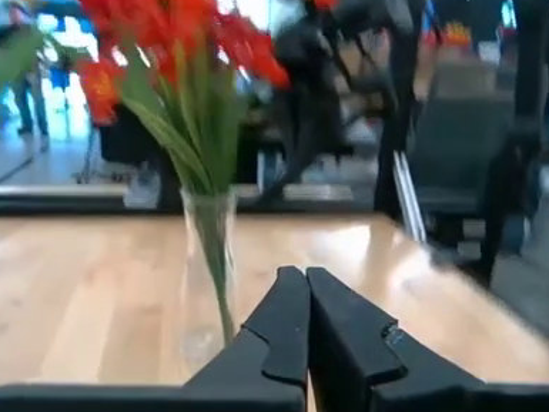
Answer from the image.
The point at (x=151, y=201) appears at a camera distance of 29.9 inches.
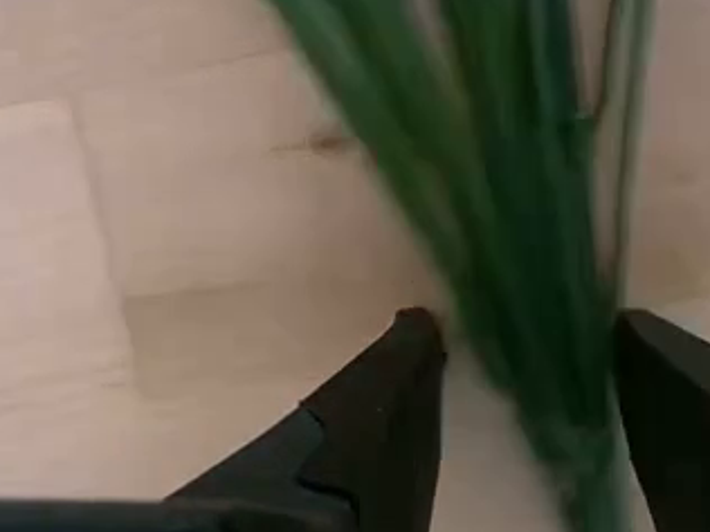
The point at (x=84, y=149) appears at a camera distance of 4.5 inches.
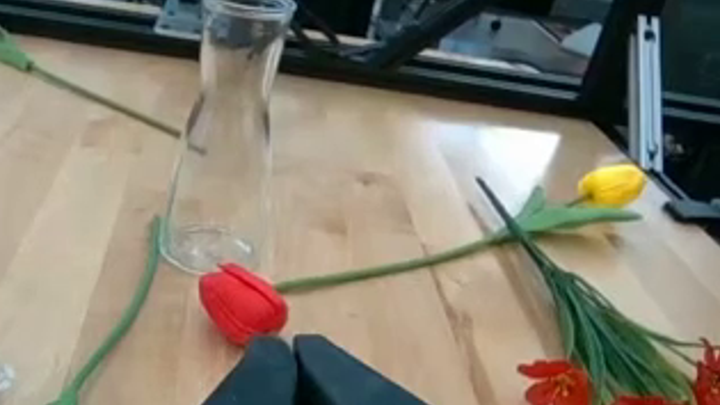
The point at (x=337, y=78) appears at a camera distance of 29.8 inches.
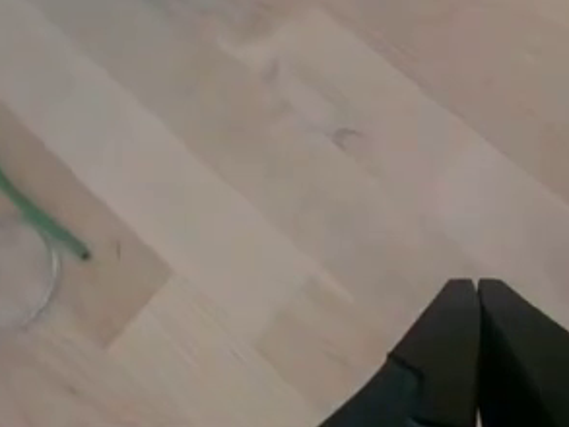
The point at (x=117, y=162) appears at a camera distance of 13.0 inches.
